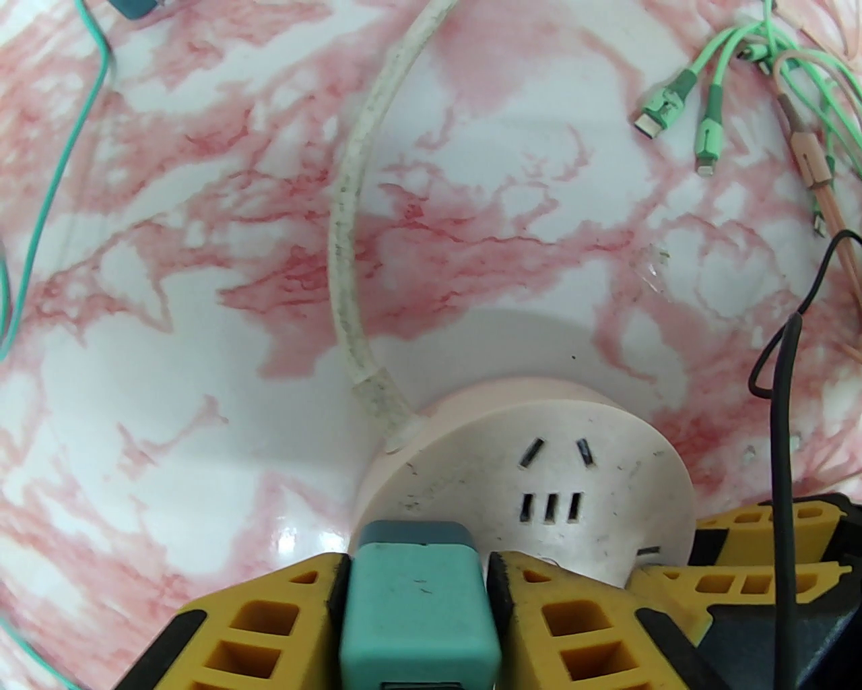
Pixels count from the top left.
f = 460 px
Query: If the true camera distance of the teal plug at pixel (x=417, y=612) were mistakenly recorded as the distance of the green plug at pixel (x=665, y=106), would the recorded value for the green plug at pixel (x=665, y=106) be too low or too high? Return JSON.
Result: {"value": "too low"}
Query: With x increasing toward the image's left edge, which of the green plug at pixel (x=665, y=106) or the teal plug at pixel (x=417, y=612) has the larger x? Return JSON.
Result: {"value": "the teal plug"}
Query: If both were identical tools, which would look larger to this wrist camera, the teal plug at pixel (x=417, y=612) or the green plug at pixel (x=665, y=106)? Return JSON.
Result: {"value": "the teal plug"}
Query: If the teal plug at pixel (x=417, y=612) were nudged slightly to the left in the image, would the gap between it and the green plug at pixel (x=665, y=106) in the photo shrink? Return JSON.
Result: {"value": "no"}
